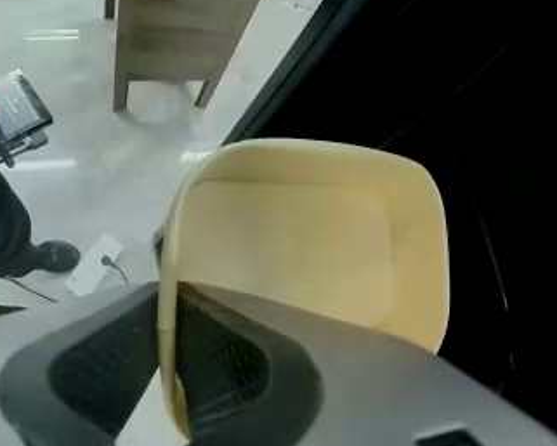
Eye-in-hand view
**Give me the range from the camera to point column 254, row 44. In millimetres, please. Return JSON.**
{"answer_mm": 1585}

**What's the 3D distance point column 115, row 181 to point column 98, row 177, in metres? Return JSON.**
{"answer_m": 0.072}

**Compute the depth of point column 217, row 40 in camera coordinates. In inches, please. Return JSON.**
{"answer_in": 32.2}

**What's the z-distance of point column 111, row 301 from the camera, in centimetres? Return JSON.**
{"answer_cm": 8.1}

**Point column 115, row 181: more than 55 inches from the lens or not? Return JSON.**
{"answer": false}

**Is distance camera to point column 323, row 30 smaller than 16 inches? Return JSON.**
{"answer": true}

